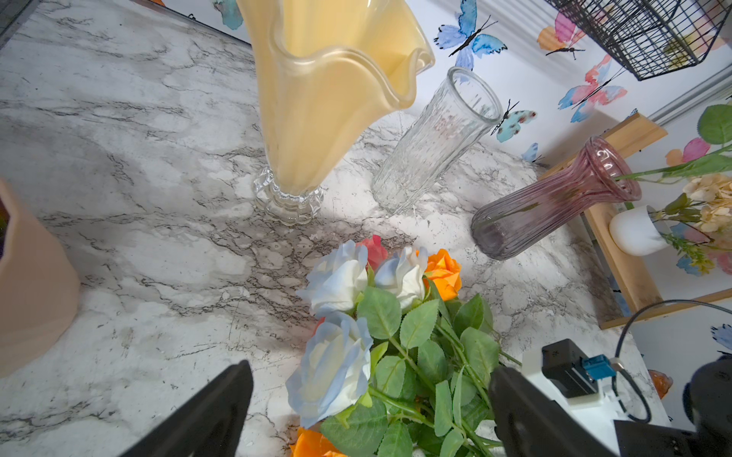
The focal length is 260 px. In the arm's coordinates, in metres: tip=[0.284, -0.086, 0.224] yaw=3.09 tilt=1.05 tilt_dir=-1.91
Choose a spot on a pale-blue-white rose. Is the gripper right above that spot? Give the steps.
Pale-blue-white rose: pixel (326, 384)
Where the gripper would land: (304, 383)
Offset right in the image ≈ 0.012 m
Offset up in the image ≈ -0.001 m
Image right, in the arm's axes = (cos(yaw), sin(yaw)) = (cos(3.09), sin(3.09)) = (-0.999, 0.052)
Image up, in the arm's axes = (-sin(yaw), cos(yaw)) = (-0.052, -0.999)
Move = offset right * image right + offset up * image up = 0.012 * (-0.999, 0.052) + (-0.001) * (-0.052, -0.999) = (-0.012, 0.002) m
Target = tip + move = (0.284, -0.086) + (-0.012, 0.002) = (0.272, -0.084) m
Distance to move = sqrt((-0.012)^2 + 0.002^2) = 0.012 m
Lined up (within 0.02 m)? 0.012 < 0.02, so yes
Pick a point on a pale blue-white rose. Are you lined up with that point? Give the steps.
Pale blue-white rose: pixel (400, 272)
Where the gripper would land: (304, 383)
Offset right in the image ≈ 0.072 m
Offset up in the image ≈ 0.082 m
Image right, in the arm's axes = (cos(yaw), sin(yaw)) = (cos(3.09), sin(3.09)) = (-0.999, 0.052)
Image up, in the arm's axes = (-sin(yaw), cos(yaw)) = (-0.052, -0.999)
Move = offset right * image right + offset up * image up = 0.072 * (-0.999, 0.052) + 0.082 * (-0.052, -0.999) = (-0.076, -0.078) m
Target = tip + move = (0.284, -0.086) + (-0.076, -0.078) = (0.208, -0.164) m
Distance to move = sqrt((-0.076)^2 + (-0.078)^2) = 0.109 m
Lined up (within 0.02 m)? 0.109 >= 0.02, so no
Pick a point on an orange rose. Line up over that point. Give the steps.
Orange rose: pixel (443, 269)
Where the gripper would land: (304, 383)
Offset right in the image ≈ 0.147 m
Offset up in the image ≈ 0.107 m
Image right, in the arm's axes = (cos(yaw), sin(yaw)) = (cos(3.09), sin(3.09)) = (-0.999, 0.052)
Image up, in the arm's axes = (-sin(yaw), cos(yaw)) = (-0.052, -0.999)
Move = offset right * image right + offset up * image up = 0.147 * (-0.999, 0.052) + 0.107 * (-0.052, -0.999) = (-0.152, -0.099) m
Target = tip + move = (0.284, -0.086) + (-0.152, -0.099) = (0.132, -0.185) m
Distance to move = sqrt((-0.152)^2 + (-0.099)^2) = 0.181 m
Lined up to begin with (within 0.02 m)? 0.181 >= 0.02, so no
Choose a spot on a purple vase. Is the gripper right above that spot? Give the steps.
Purple vase: pixel (514, 221)
Where the gripper would land: (304, 383)
Offset right in the image ≈ 0.313 m
Offset up in the image ≈ 0.212 m
Image right, in the arm's axes = (cos(yaw), sin(yaw)) = (cos(3.09), sin(3.09)) = (-0.999, 0.052)
Image up, in the arm's axes = (-sin(yaw), cos(yaw)) = (-0.052, -0.999)
Move = offset right * image right + offset up * image up = 0.313 * (-0.999, 0.052) + 0.212 * (-0.052, -0.999) = (-0.324, -0.196) m
Target = tip + move = (0.284, -0.086) + (-0.324, -0.196) = (-0.040, -0.282) m
Distance to move = sqrt((-0.324)^2 + (-0.196)^2) = 0.379 m
Lined up (within 0.02 m)? 0.379 >= 0.02, so no
